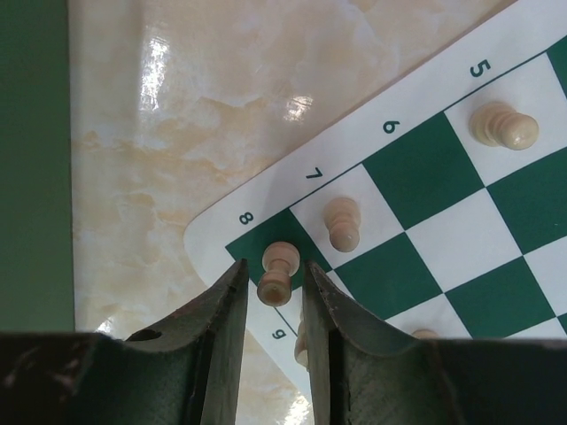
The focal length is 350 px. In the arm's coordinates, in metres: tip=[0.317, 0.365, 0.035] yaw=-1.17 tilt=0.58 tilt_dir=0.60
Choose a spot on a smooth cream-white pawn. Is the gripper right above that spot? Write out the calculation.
Smooth cream-white pawn: at (341, 212)
Spot straight below the gripper: (274, 262)
Offset right in the picture ≈ 0.027 m
Offset up in the picture ≈ 0.021 m
Picture right, in the arm's axes = (cos(yaw), sin(yaw)) = (cos(-1.17), sin(-1.17)) = (0.390, -0.921)
Picture up, in the arm's axes = (-sin(yaw), cos(yaw)) = (0.921, 0.390)
Move = offset right × picture right + offset up × picture up = 0.027 × (0.390, -0.921) + 0.021 × (0.921, 0.390) = (0.030, -0.017) m
New position = tip + move = (0.317, 0.365) + (0.030, -0.017) = (0.347, 0.348) m
Distance to move = √(0.030² + (-0.017)²) = 0.034 m
Lined up (within 0.02 m)? 0.034 ≥ 0.02, so no
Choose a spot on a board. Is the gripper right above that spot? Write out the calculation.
Board: at (459, 256)
Spot straight below the gripper: (274, 262)
Offset right in the picture ≈ 0.082 m
Offset up in the picture ≈ 0.000 m
Picture right, in the arm's axes = (cos(yaw), sin(yaw)) = (cos(-1.17), sin(-1.17)) = (0.390, -0.921)
Picture up, in the arm's axes = (-sin(yaw), cos(yaw)) = (0.921, 0.390)
Move = offset right × picture right + offset up × picture up = 0.082 × (0.390, -0.921) + 0.000 × (0.921, 0.390) = (0.032, -0.076) m
New position = tip + move = (0.317, 0.365) + (0.032, -0.076) = (0.349, 0.289) m
Distance to move = √(0.032² + (-0.076)²) = 0.082 m
Lined up (within 0.02 m)? 0.082 ≥ 0.02, so no
